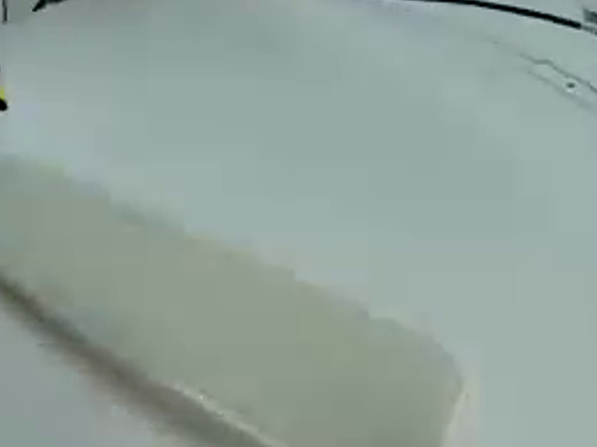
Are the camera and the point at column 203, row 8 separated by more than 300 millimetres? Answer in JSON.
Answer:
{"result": true}
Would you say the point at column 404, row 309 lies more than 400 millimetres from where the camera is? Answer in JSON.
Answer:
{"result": false}
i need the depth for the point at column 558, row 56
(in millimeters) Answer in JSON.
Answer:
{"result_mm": 436}
